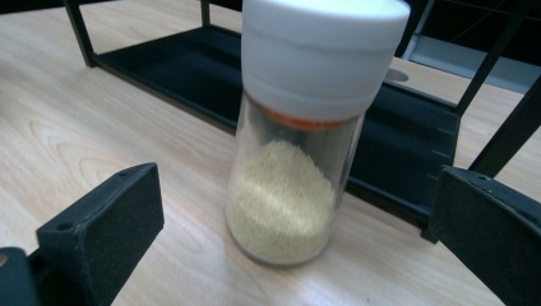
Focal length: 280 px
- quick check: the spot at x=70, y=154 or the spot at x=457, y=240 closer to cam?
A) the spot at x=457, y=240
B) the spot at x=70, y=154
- A
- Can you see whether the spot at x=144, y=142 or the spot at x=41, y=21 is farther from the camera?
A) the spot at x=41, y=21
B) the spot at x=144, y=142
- A
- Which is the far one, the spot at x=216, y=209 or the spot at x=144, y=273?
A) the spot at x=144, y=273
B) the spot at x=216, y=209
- B
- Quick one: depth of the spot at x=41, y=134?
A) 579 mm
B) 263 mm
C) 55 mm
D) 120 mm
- B
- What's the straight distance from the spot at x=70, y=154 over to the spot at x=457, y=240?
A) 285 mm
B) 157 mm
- A
